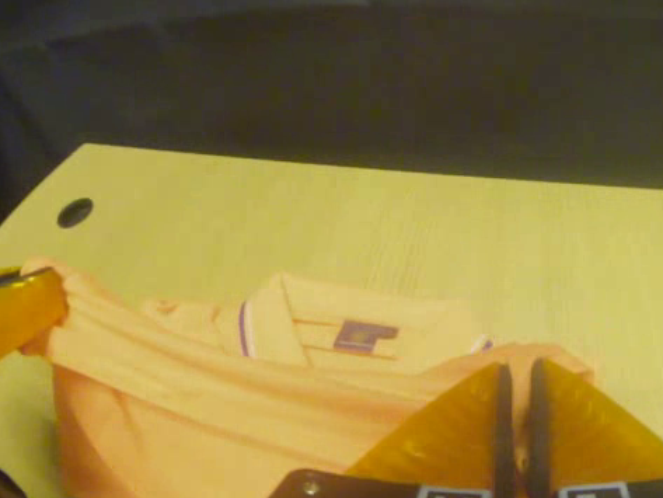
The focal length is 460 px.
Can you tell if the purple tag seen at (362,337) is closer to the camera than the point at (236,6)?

yes

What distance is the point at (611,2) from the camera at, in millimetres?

263 mm

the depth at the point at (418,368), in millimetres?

277 mm

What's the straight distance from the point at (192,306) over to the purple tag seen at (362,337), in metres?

0.138 m

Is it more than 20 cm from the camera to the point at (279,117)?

yes

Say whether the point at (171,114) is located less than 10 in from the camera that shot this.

no

